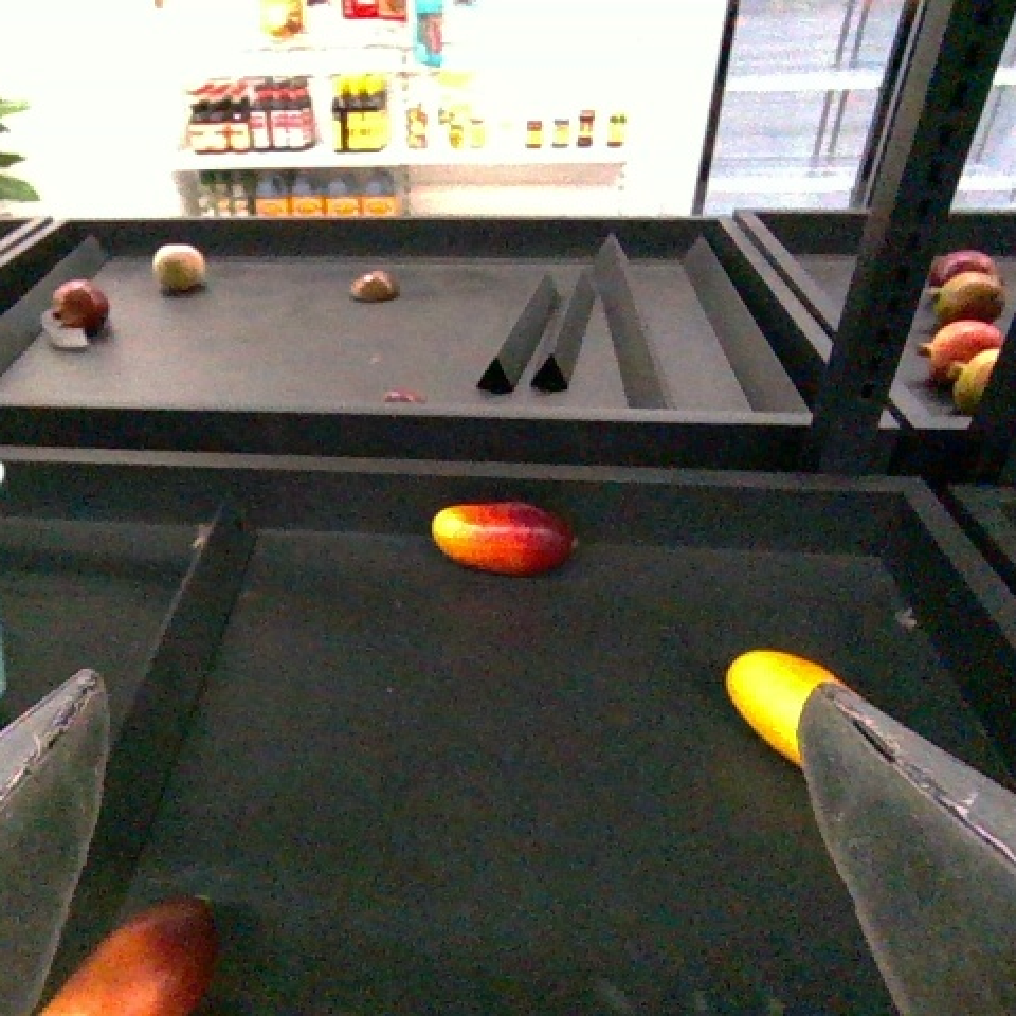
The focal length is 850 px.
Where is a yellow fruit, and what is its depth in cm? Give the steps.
Pixel: (771, 682)
Edges: (756, 731), (795, 656)
Apparent size = √((795 − 756)² + (731 − 656)²) = 85 px
Physical size ≈ 6.1 cm
Distance from the camera = focal length × physical size ÷ apparent size = 850 × 6.1 ÷ 85 = 61.0 cm
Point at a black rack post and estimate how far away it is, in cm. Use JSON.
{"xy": [959, 37], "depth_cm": 56.7}
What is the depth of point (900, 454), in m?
0.812
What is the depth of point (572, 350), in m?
1.134
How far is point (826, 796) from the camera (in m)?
0.093
